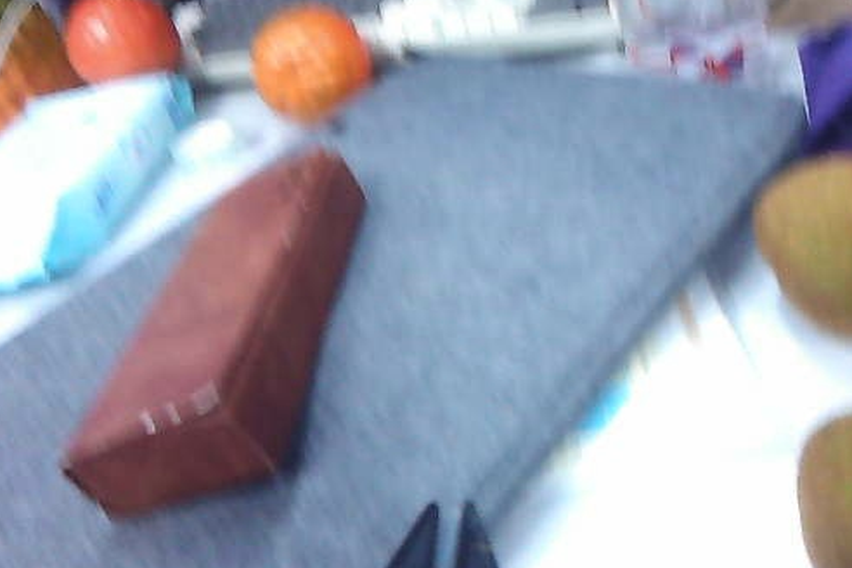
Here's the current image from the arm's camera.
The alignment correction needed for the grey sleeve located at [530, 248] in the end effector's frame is 0.8 centimeters to the right and 9.0 centimeters down.
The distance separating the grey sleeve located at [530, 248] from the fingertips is 21.1 centimeters.
